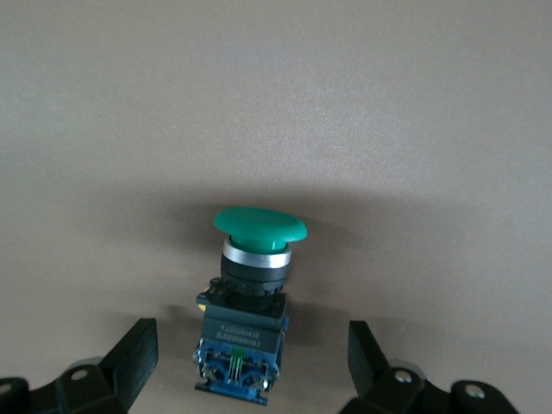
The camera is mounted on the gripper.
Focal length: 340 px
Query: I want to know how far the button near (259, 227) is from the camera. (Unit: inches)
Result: 5.4 inches
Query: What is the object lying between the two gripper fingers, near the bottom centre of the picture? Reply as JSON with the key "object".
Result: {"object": "push button switch"}
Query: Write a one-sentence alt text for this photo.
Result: A mushroom-head push button switch lies on a plain pale surface between two gripper fingers.
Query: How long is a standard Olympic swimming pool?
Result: A standard Olympic swimming pool is 50 metres long.
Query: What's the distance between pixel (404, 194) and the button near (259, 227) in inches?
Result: 2.8 inches
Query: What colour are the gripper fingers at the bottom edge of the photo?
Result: Black
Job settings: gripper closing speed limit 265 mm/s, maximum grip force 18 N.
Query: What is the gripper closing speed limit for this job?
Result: 265 mm/s
